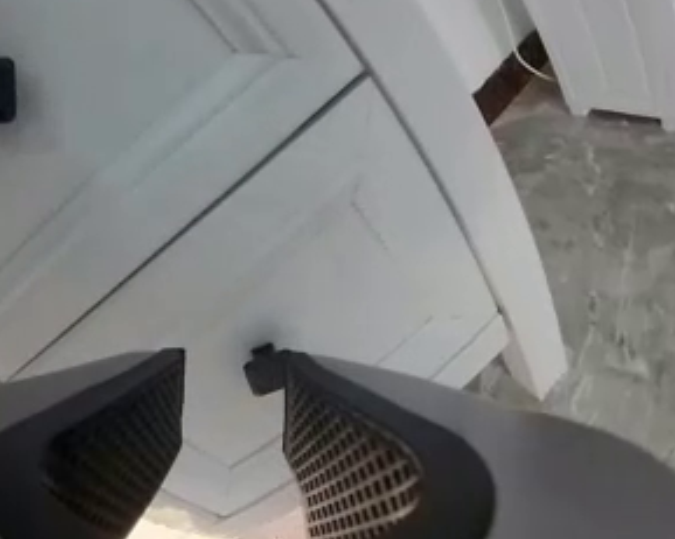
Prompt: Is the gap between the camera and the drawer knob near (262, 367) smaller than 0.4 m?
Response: yes

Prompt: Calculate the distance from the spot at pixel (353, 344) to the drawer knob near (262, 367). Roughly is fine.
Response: 0.07 m

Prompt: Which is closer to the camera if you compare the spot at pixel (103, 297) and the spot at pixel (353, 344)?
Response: the spot at pixel (103, 297)

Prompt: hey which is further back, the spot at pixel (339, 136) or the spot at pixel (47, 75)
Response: the spot at pixel (339, 136)

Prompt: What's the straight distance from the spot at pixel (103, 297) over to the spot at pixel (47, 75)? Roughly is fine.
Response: 0.12 m

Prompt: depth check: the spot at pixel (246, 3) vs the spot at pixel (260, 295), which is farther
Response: the spot at pixel (260, 295)

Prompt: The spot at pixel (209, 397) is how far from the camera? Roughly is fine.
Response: 0.22 m

